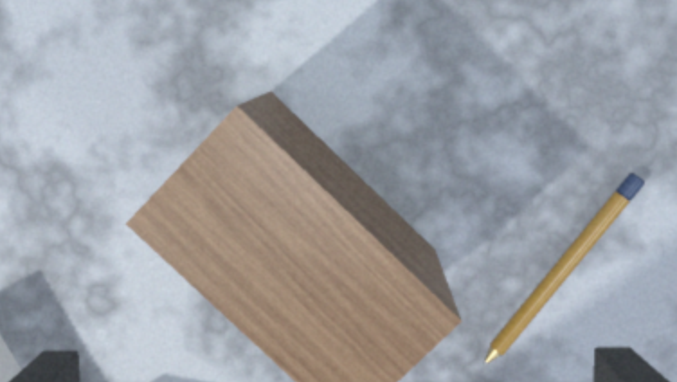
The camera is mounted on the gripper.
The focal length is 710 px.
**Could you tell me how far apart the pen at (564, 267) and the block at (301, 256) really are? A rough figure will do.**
144 mm

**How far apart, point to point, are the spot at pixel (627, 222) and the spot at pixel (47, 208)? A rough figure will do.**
275 mm

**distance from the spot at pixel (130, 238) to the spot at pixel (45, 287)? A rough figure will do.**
50 mm

